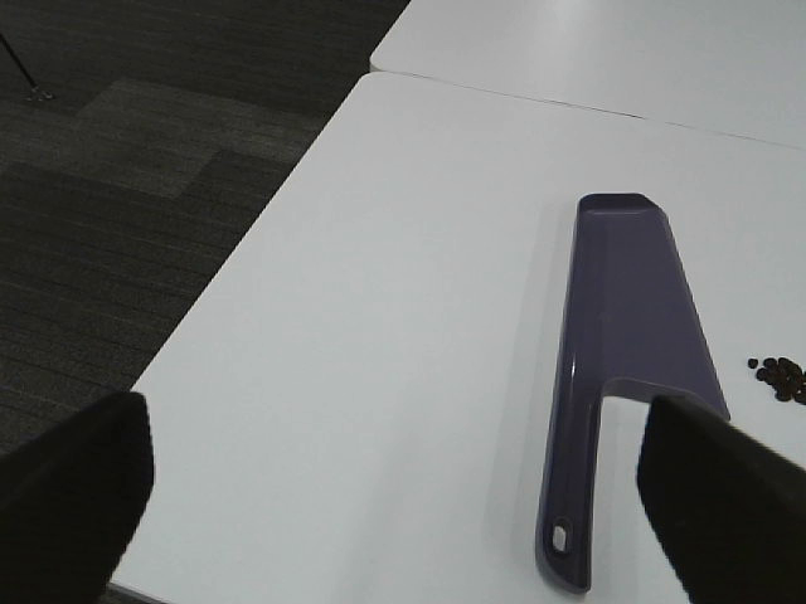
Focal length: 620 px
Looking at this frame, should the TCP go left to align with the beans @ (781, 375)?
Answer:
nope
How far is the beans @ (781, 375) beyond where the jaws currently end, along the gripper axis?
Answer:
27.9 centimetres along the approach axis.
